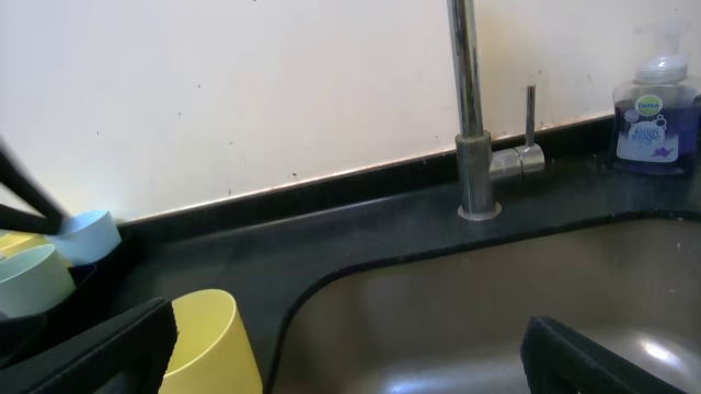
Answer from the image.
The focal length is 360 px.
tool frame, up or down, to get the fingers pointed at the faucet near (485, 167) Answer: Down.
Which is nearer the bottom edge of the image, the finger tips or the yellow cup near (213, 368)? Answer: The yellow cup near (213, 368).
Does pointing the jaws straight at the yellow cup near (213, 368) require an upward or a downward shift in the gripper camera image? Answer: Down.
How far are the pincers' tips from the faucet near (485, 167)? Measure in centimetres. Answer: About 35.2 centimetres.
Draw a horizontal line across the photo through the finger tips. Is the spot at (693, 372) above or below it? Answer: Below.
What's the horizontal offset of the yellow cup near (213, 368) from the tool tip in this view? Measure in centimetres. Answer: 8.7 centimetres left.
